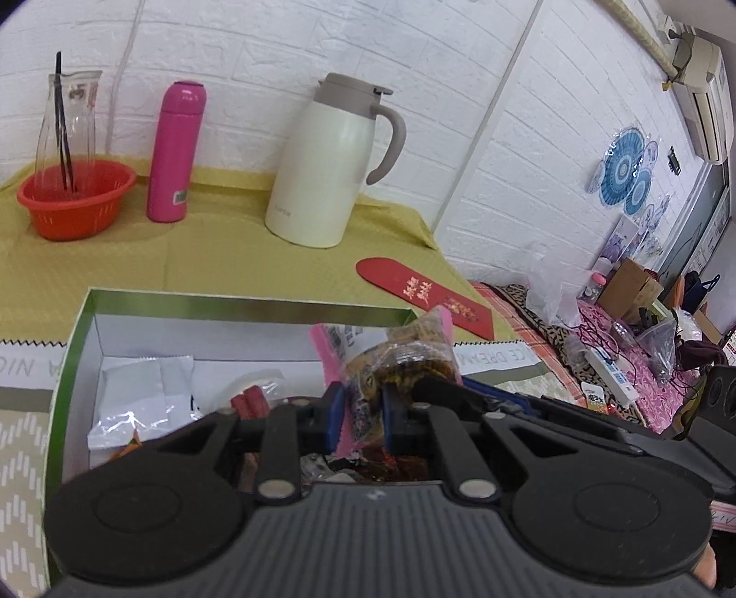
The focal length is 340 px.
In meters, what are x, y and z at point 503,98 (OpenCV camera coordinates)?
(0.256, -0.425, 0.578)

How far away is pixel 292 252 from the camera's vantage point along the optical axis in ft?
1.53

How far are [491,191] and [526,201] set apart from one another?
0.14 meters

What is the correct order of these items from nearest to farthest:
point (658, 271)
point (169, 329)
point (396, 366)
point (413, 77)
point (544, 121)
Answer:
point (396, 366), point (169, 329), point (413, 77), point (544, 121), point (658, 271)

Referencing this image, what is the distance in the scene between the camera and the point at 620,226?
1.09 meters

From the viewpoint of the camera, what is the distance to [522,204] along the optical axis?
0.80 meters

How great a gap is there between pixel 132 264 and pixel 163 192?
5.10 inches

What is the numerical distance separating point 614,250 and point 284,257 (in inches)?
52.30

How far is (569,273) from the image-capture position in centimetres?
111.5

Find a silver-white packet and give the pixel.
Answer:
(142, 395)

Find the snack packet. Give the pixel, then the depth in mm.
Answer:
[400, 353], 152 mm

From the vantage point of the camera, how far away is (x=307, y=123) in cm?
41.6

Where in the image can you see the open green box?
(77, 332)

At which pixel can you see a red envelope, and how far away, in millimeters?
[428,294], 505 millimeters

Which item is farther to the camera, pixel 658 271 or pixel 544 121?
pixel 658 271

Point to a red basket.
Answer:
(76, 198)

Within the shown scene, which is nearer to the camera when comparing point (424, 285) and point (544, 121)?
point (424, 285)

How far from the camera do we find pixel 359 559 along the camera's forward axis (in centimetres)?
4.2

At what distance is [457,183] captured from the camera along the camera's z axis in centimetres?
68.0

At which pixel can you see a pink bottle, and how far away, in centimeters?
(177, 147), 35.2 centimeters

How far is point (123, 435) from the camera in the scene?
0.14 m

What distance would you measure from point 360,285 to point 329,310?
0.19 metres

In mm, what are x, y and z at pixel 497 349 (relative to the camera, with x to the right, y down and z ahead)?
(164, 60, 453)
